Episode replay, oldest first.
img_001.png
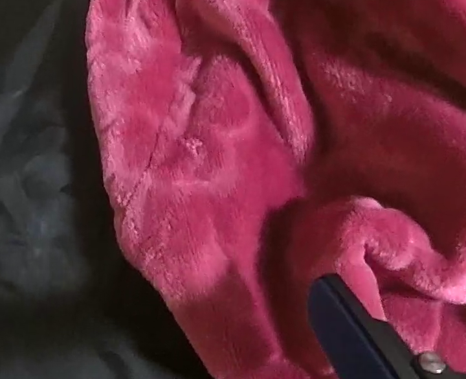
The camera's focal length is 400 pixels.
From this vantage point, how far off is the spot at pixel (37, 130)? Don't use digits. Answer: One hundred ninety-six millimetres
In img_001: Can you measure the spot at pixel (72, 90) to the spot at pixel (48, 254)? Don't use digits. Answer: Ninety-three millimetres
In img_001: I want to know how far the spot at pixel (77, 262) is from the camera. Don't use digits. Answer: One hundred seventy-seven millimetres
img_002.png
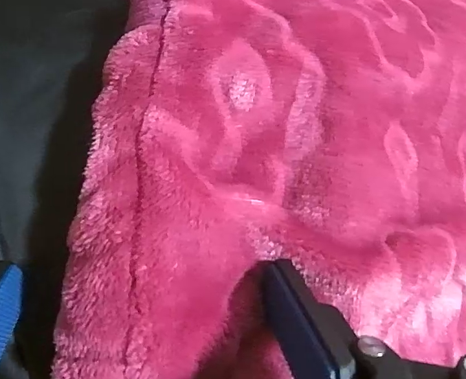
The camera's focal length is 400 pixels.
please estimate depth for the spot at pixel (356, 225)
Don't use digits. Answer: One hundred twenty-eight millimetres
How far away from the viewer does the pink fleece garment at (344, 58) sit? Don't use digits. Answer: One hundred forty-four millimetres
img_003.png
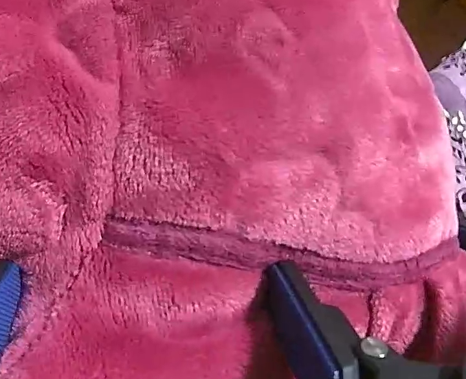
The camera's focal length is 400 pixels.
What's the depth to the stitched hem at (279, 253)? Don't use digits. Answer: One hundred six millimetres
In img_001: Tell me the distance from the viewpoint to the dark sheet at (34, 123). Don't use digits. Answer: One hundred ninety-six millimetres
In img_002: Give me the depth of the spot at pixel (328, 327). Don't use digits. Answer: Eighty-seven millimetres
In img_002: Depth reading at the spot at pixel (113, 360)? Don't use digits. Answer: Ninety millimetres
